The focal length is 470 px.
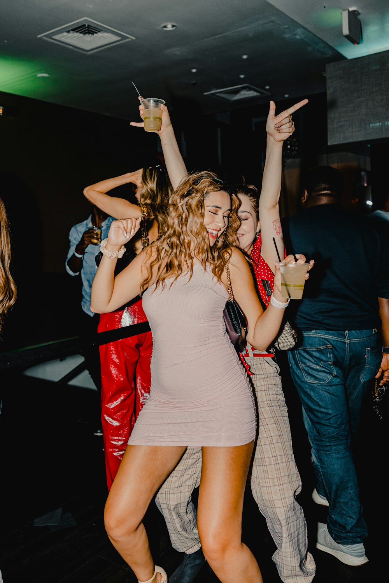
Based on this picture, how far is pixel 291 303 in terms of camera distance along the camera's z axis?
2.47 meters

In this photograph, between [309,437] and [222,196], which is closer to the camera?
[222,196]

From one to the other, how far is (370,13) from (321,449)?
3371mm

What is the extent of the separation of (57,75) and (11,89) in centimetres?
67

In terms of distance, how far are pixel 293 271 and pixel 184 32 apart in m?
3.14

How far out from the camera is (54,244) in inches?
218

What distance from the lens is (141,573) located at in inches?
70.9

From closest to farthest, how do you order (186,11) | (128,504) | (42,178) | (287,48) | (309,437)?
(128,504)
(309,437)
(186,11)
(287,48)
(42,178)

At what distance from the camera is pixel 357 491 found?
2.25m

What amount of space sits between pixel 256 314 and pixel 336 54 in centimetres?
377

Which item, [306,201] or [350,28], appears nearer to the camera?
[306,201]

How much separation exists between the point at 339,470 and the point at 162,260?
4.36 ft

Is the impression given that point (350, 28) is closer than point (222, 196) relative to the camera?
No

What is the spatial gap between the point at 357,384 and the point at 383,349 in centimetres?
31

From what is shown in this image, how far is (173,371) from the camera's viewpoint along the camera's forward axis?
171 cm

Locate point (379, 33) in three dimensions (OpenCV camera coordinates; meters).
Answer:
(1.61, -2.26, 4.15)

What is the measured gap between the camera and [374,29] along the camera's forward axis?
13.3 feet

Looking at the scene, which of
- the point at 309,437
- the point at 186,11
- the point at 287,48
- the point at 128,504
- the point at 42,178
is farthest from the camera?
the point at 42,178

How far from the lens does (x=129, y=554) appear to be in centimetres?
172

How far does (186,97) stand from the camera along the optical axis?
579 centimetres

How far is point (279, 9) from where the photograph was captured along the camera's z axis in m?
3.60

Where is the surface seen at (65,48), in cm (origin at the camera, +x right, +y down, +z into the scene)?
(-111, -211, 410)

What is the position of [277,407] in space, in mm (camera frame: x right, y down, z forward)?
(344, 483, 1975)
